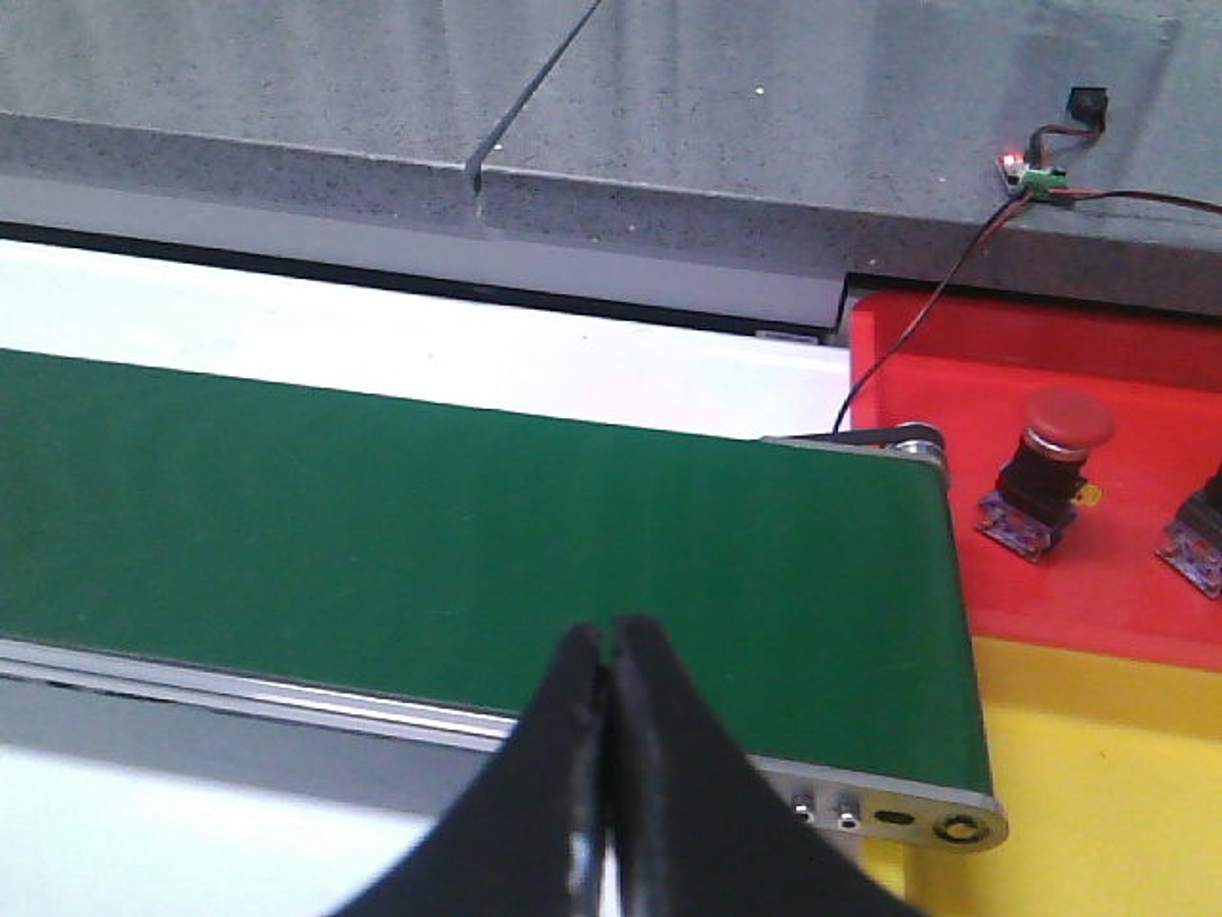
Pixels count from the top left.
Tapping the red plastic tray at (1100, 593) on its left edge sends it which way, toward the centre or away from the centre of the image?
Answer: away from the centre
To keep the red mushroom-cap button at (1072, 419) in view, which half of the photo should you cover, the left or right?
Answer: left
